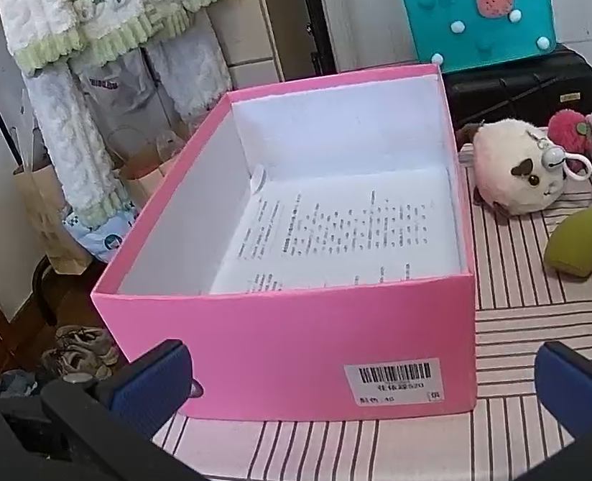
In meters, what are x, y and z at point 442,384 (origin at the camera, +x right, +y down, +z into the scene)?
(0.074, 0.074, 0.261)

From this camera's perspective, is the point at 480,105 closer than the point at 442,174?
No

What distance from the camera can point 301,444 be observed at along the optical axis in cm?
28.9

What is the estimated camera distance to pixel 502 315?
0.329 meters

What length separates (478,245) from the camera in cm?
39.1

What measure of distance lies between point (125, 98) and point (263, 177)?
103.5cm

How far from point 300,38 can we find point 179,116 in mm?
383

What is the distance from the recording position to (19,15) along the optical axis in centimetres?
74.1

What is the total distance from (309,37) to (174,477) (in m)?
1.461

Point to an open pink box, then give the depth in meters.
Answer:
(298, 331), 0.250 meters

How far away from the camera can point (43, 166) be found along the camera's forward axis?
4.276 feet

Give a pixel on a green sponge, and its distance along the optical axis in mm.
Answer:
(575, 245), 320 mm

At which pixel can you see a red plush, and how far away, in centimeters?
(567, 130), 40.9 centimeters

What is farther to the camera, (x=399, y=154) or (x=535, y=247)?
(x=399, y=154)

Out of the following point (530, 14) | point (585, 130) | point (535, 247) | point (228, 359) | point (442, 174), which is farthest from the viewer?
point (530, 14)

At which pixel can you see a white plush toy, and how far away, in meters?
(521, 173), 0.369 meters

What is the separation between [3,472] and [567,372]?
11.4 centimetres

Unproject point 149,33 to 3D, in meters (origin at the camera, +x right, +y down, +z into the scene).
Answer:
(-0.289, -0.390, 0.949)

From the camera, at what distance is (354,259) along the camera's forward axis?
408mm

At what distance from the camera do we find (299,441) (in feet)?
0.957

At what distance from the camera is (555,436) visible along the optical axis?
247 millimetres
